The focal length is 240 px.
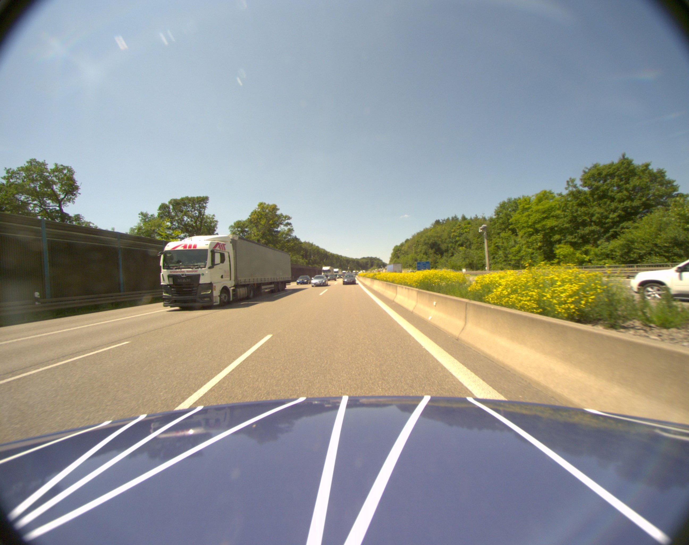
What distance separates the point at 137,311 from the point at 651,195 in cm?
4091

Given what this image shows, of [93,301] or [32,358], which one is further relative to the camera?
[93,301]

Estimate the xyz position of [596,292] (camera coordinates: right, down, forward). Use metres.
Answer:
(3.62, 0.25, 3.49)

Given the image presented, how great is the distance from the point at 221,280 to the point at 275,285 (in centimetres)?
914

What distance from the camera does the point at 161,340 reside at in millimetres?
6674

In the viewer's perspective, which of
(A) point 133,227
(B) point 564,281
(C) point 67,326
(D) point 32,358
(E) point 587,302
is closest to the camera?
(E) point 587,302

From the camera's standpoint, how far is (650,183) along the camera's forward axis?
2339 cm

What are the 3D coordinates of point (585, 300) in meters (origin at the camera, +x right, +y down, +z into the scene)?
(3.47, 0.36, 3.50)

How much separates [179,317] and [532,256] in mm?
48803

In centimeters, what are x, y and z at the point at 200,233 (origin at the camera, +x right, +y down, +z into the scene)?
(-4064, -1153, 6755)

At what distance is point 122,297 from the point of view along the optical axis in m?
16.4

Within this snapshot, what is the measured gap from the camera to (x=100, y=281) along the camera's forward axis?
49.3 feet

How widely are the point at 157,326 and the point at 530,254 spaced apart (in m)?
49.2

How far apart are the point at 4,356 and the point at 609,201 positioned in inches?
1536

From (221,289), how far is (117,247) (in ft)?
33.2

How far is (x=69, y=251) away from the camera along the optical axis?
13469mm

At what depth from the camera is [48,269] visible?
12.5 meters

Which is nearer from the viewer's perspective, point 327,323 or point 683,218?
point 327,323

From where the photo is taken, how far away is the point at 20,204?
3873 cm

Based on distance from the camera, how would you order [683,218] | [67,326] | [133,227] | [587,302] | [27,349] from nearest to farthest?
1. [587,302]
2. [27,349]
3. [67,326]
4. [683,218]
5. [133,227]

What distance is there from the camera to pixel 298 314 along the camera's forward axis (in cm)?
1007

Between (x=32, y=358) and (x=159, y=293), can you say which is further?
(x=159, y=293)

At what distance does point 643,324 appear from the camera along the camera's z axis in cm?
309
